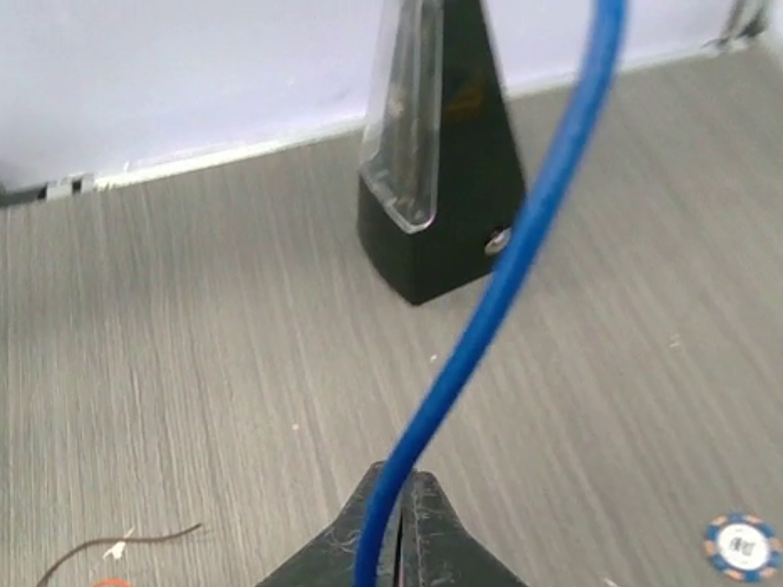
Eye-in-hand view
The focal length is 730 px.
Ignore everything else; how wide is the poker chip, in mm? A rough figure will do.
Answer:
42 mm.
